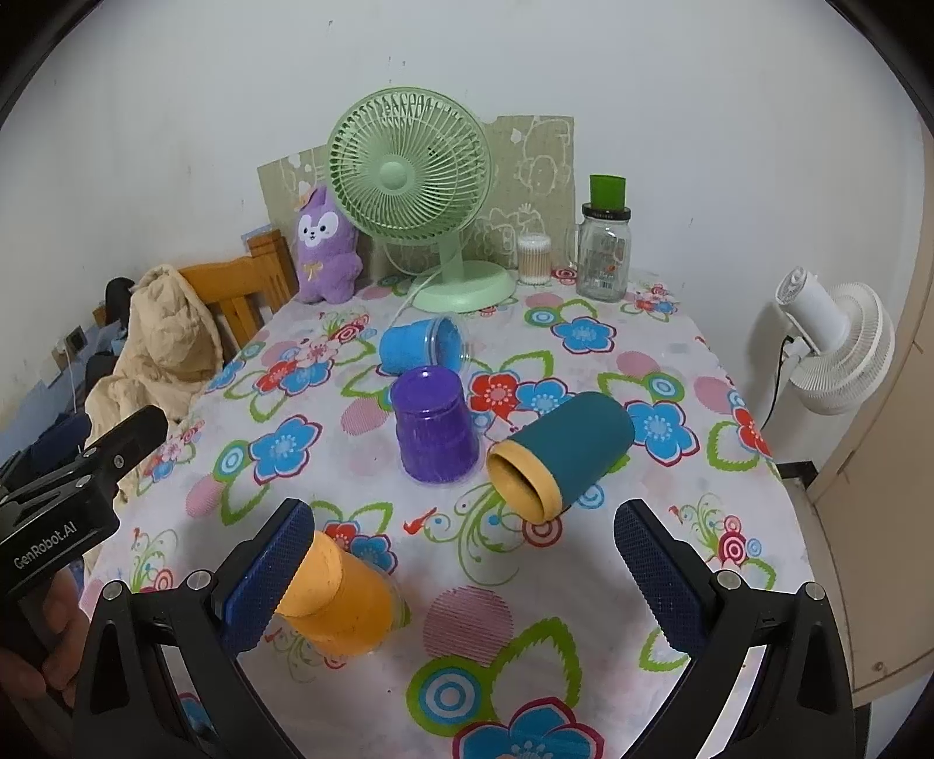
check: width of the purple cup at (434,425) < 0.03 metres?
No.

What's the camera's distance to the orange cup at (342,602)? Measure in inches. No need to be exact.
6 inches.

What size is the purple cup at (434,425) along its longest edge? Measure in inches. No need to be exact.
4 inches.

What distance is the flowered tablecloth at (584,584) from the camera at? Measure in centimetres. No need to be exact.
21 centimetres.

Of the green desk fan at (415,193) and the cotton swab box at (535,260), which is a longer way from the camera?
The cotton swab box.

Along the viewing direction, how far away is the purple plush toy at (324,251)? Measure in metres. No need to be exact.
0.55 metres.

